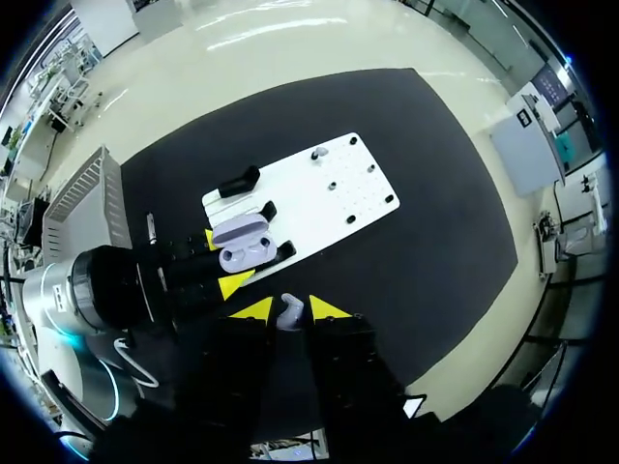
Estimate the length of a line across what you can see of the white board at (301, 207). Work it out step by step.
True size ≈ 16.0 cm
Opposite edges: (279, 160), (322, 250)
Size in pixels = √((322 − 279)² + (250 − 160)²) = 100 px
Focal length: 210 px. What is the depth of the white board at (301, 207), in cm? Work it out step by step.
Depth = focal length × true size / size in pixels = 210 × 16.0 / 100 = 33.6 cm
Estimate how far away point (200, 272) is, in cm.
28.4
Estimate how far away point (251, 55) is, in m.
0.40
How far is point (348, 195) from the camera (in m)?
0.32
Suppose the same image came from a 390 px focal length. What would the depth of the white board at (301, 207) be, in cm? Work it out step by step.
Depth = focal length × true size / size in pixels = 390 × 16.0 / 100 = 62.4 cm
